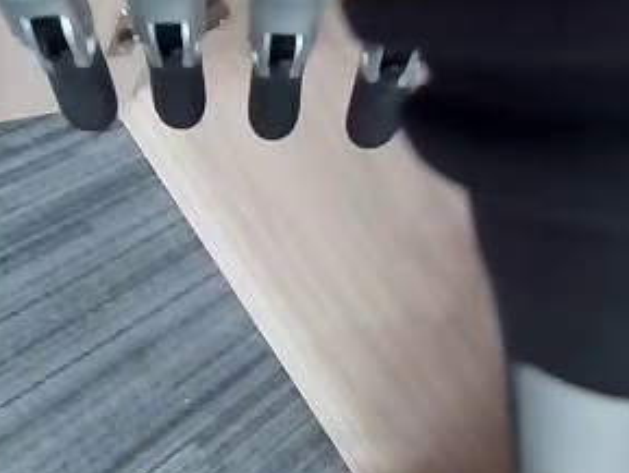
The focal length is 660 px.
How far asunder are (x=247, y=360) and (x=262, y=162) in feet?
0.63

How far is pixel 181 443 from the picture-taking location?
57.6 cm

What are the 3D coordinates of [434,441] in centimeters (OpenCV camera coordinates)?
(11.4, 19.7, 63.4)

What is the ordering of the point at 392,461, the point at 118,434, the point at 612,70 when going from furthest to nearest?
the point at 392,461
the point at 118,434
the point at 612,70

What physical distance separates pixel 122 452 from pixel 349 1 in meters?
0.56

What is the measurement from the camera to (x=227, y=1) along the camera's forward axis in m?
0.52

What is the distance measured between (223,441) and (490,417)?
273mm

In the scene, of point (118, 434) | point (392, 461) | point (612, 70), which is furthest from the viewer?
point (392, 461)

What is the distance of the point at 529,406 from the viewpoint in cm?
6.6

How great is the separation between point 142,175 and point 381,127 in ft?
1.73

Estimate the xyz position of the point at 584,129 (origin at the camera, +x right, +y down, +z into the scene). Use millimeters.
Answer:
(20, -8, 50)

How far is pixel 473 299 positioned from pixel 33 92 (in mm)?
470

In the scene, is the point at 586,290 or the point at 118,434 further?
the point at 118,434

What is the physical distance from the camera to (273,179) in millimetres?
632

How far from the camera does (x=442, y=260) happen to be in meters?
0.70

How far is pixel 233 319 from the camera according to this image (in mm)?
638

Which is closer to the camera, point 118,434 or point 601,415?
point 601,415

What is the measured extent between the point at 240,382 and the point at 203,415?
4.8 centimetres

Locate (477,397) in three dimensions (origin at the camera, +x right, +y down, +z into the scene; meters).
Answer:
(0.163, 0.163, 0.672)

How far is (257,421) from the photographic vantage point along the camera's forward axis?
61.7 cm

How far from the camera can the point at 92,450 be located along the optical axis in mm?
539

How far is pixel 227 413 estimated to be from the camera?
0.60 meters
